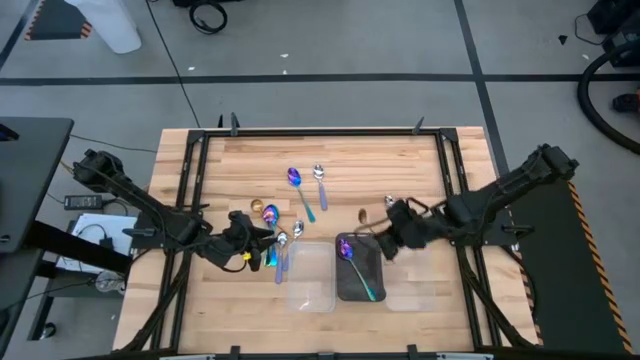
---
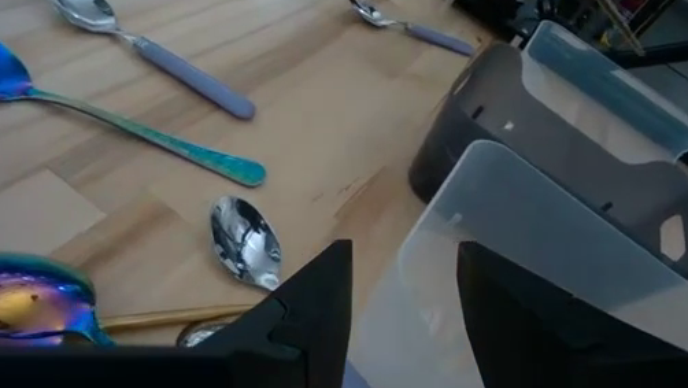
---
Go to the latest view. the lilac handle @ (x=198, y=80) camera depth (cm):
31
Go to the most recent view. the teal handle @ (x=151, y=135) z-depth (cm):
27
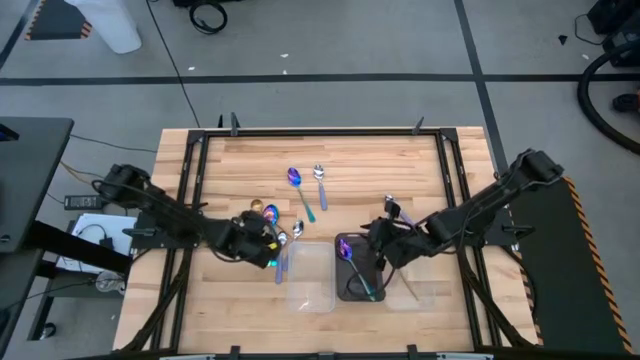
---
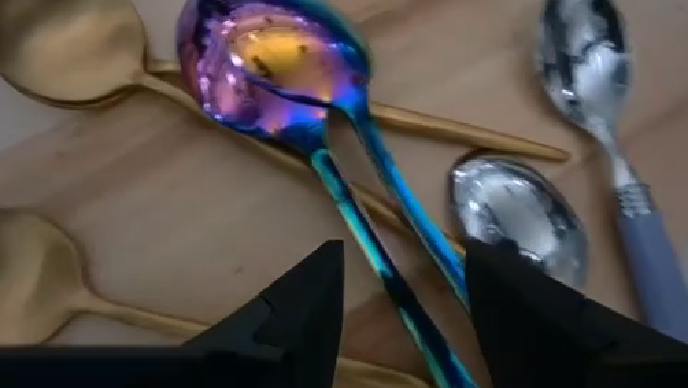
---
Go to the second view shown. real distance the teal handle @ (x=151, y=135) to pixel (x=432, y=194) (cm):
19
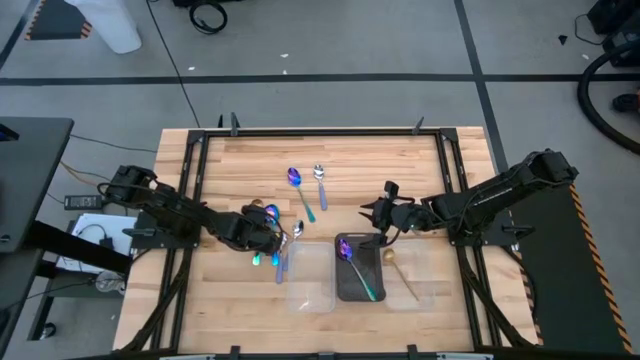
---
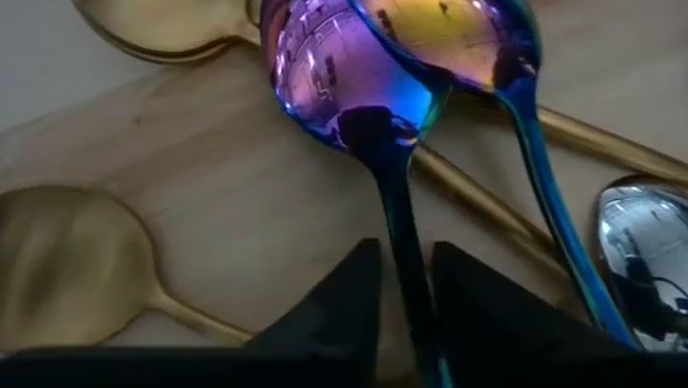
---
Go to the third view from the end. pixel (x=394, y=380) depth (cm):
13
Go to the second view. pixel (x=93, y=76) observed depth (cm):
29
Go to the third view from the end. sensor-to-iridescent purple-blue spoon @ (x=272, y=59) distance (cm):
13
